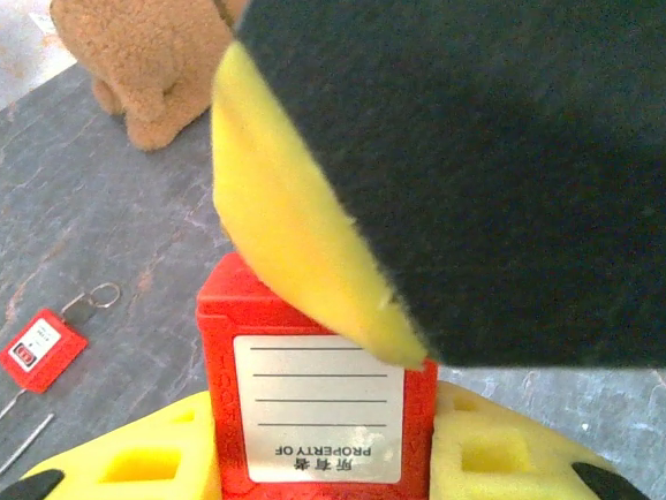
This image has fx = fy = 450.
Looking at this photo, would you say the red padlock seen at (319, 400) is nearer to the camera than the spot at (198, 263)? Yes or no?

yes

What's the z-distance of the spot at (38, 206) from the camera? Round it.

16 inches

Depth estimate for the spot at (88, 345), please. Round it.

13 inches

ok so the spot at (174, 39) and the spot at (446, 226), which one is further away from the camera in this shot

the spot at (174, 39)

